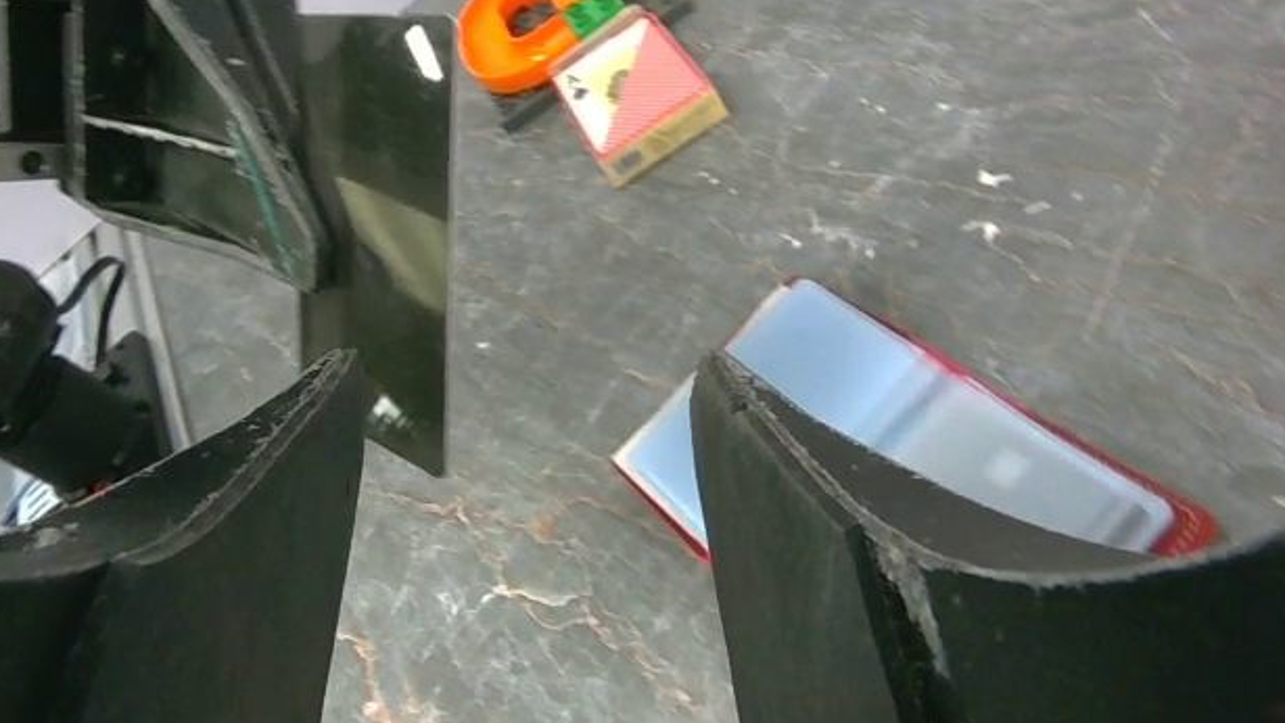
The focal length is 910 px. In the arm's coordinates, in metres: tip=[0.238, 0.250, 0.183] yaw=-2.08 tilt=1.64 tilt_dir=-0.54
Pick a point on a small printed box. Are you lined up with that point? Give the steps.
Small printed box: pixel (636, 92)
Going straight down, the gripper lands at: (828, 689)
Error right in the picture: about -0.028 m
Error up in the picture: about 0.282 m
Picture right, in the arm's axes = (cos(yaw), sin(yaw)) = (cos(-2.08), sin(-2.08)) = (-0.487, -0.873)
Picture up, in the arm's axes = (-sin(yaw), cos(yaw)) = (0.873, -0.487)
Move = error right * picture right + error up * picture up = -0.028 * (-0.487, -0.873) + 0.282 * (0.873, -0.487) = (0.260, -0.113) m
New position = tip + move = (0.238, 0.250) + (0.260, -0.113) = (0.498, 0.137) m
Distance to move = sqrt(0.260^2 + (-0.113)^2) = 0.283 m
Lined up (within 0.02 m)? 0.283 >= 0.02, so no
